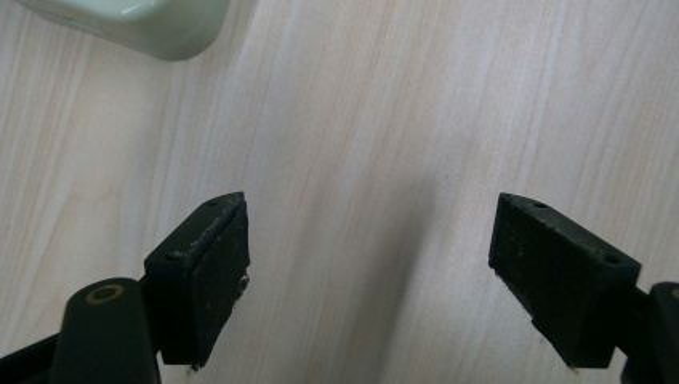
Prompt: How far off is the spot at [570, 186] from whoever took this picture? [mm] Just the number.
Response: 135

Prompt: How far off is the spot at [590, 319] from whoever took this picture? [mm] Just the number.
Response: 67

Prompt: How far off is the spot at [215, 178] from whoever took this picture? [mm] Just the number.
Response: 140

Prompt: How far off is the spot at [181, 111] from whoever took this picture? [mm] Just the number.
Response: 140

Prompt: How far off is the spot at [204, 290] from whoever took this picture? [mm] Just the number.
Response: 70

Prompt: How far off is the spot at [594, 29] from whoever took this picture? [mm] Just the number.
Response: 133

